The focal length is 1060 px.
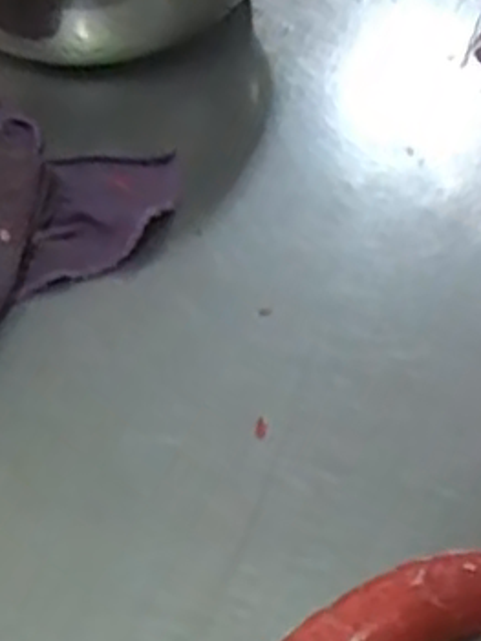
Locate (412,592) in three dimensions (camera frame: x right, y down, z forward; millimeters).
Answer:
(71, 114, 441)

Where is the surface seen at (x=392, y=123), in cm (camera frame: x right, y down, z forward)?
(9.0, -11.7, 65.7)

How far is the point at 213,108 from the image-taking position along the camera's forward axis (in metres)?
0.686

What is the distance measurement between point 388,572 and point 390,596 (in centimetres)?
1.5

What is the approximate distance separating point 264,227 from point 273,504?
174 millimetres

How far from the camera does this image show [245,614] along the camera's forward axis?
0.454m

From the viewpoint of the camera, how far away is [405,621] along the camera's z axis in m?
0.433

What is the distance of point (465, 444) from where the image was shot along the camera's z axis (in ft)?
1.721

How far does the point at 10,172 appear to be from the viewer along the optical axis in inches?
22.62

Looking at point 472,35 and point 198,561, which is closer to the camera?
point 198,561

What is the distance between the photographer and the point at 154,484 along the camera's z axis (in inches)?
19.30

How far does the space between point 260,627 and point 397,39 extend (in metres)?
0.420

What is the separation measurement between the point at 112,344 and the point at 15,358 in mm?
50

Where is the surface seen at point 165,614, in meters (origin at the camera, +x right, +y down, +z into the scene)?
(-0.032, 0.128, 0.452)

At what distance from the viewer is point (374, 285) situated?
1.909 feet

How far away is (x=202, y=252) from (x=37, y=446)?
14.8 centimetres

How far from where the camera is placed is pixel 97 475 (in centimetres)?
49.1

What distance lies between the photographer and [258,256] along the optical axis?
58.2 cm

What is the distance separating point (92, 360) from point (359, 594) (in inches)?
7.16
